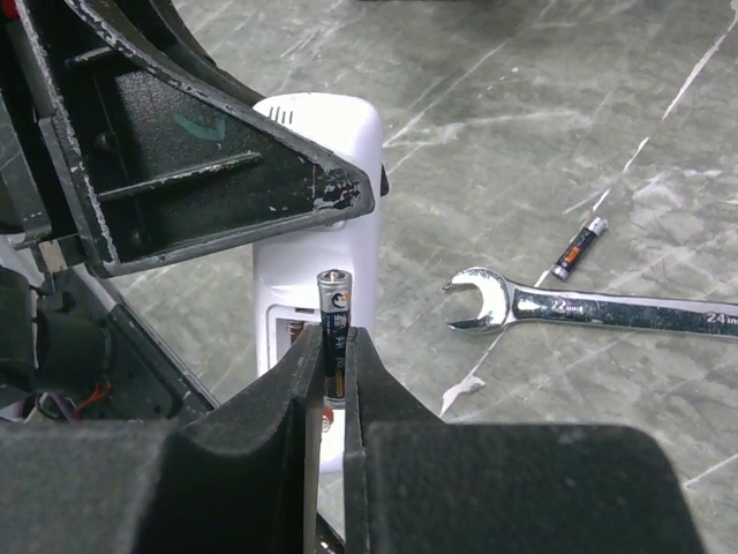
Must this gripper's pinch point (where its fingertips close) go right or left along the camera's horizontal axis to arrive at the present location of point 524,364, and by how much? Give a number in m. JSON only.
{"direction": "right", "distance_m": 0.103}

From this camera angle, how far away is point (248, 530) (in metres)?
0.048

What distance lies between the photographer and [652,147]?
0.309 m

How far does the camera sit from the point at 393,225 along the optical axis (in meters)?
0.356

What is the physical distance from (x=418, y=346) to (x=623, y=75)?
22.0 cm

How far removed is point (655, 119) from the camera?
31.3 cm

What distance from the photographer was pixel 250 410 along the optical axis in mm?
84

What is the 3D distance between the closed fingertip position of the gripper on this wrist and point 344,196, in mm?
42

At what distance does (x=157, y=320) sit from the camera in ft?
1.348

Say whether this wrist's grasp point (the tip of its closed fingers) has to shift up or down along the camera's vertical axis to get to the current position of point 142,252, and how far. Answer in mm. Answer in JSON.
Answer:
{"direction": "up", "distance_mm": 26}

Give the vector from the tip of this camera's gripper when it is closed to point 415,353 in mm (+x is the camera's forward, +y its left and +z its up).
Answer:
(180, -40, -32)

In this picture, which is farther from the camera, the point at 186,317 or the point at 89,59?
the point at 186,317

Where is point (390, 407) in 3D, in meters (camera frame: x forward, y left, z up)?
(0.085, -0.003, -0.022)

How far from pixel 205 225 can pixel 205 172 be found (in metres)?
0.018

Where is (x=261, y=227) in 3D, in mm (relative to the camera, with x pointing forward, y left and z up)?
(154, 33, 15)

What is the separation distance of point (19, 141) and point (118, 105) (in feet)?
0.096

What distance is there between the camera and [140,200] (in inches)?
6.11

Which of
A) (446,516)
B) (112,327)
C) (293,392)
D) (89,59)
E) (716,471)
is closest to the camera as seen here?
(446,516)

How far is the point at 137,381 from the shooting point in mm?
393

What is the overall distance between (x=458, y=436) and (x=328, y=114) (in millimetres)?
139

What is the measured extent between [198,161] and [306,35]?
0.328 metres

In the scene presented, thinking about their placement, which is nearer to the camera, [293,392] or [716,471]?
[293,392]

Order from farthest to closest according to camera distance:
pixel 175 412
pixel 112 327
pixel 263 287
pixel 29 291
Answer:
pixel 112 327
pixel 175 412
pixel 29 291
pixel 263 287

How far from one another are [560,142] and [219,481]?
0.337 m

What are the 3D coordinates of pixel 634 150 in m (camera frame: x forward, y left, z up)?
(0.312, -0.164, 0.078)

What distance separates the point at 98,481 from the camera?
0.030m

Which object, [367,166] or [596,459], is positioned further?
[367,166]
